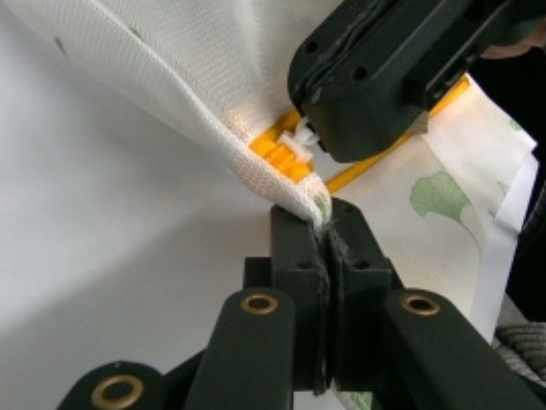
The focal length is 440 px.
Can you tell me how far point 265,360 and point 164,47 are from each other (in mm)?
74

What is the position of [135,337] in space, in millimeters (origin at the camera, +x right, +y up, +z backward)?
(-35, -34, -112)

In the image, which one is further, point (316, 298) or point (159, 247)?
point (159, 247)

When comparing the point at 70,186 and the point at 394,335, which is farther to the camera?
the point at 70,186

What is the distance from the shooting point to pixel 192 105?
0.09 meters

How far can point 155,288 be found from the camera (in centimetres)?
12.2

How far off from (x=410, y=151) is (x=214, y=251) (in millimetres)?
154

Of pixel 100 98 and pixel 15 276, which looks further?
pixel 100 98

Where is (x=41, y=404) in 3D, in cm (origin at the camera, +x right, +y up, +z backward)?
(-4.9, -4.2, -9.2)

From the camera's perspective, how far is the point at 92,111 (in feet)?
0.45

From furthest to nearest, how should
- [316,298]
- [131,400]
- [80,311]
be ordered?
[80,311], [316,298], [131,400]

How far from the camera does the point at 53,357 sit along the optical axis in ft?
0.32

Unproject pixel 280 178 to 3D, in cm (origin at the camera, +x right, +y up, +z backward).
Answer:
(0.2, 0.6, -9.4)

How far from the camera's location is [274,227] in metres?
0.09

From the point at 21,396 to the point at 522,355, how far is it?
0.28 metres

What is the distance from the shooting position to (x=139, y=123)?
14.6 centimetres

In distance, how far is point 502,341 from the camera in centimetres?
28.8

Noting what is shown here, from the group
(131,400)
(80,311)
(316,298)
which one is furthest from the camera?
(80,311)

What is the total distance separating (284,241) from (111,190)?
6.6 centimetres

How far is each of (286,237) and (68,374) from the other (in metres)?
0.06

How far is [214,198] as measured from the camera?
0.483 ft

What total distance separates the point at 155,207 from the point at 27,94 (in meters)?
0.05

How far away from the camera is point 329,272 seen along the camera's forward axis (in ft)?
0.28
